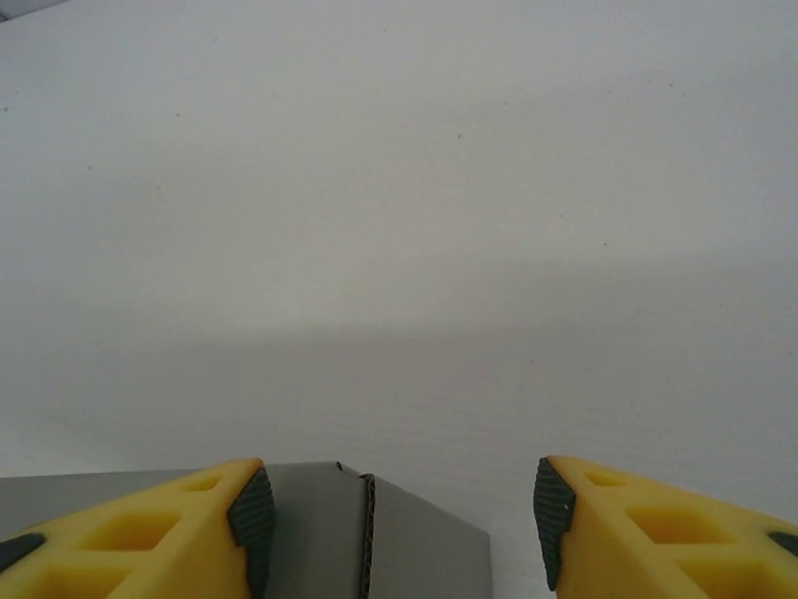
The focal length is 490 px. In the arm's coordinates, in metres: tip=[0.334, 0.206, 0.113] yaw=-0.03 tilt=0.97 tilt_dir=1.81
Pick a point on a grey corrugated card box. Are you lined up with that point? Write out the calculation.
Grey corrugated card box: at (355, 537)
Where the gripper would land if it went straight down: (503, 510)
Offset right in the image ~ -0.012 m
Offset up in the image ~ -0.008 m
Image right, in the arm's axes = (cos(yaw), sin(yaw)) = (cos(-0.03), sin(-0.03)) = (1.000, -0.030)
Image up, in the arm's axes = (-sin(yaw), cos(yaw)) = (0.030, 1.000)
Move = offset right * image right + offset up * image up = -0.012 * (1.000, -0.030) + (-0.008) * (0.030, 1.000) = (-0.012, -0.008) m
Target = tip + move = (0.334, 0.206) + (-0.012, -0.008) = (0.322, 0.198) m
Distance to move = sqrt((-0.012)**2 + (-0.008)**2) = 0.014 m
Lined up (within 0.02 m)? 0.014 < 0.02, so yes
